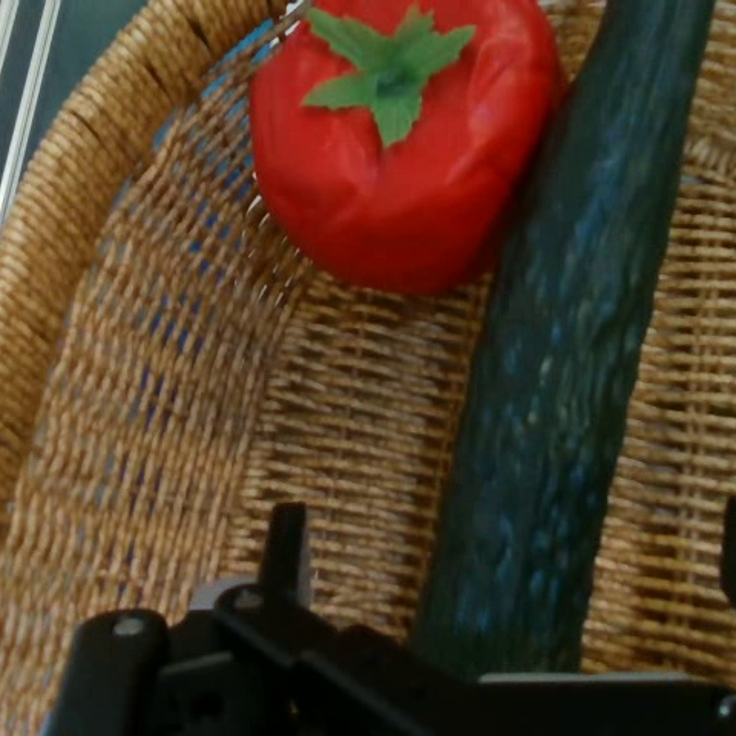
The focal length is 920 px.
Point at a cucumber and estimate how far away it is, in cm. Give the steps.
Location: (540, 437)
Edge pixels: (487, 317), (640, 349)
Span in pixels = sqrt((640 - 487)**2 + (349 - 317)**2) = 156 px
Real span ~ 3.2 cm
Distance from the camera = focal length * real span / span in pixels = 920 * 3.2 / 156 = 18.9 cm
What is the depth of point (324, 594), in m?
0.235
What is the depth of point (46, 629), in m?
0.214
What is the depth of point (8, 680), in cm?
20.6
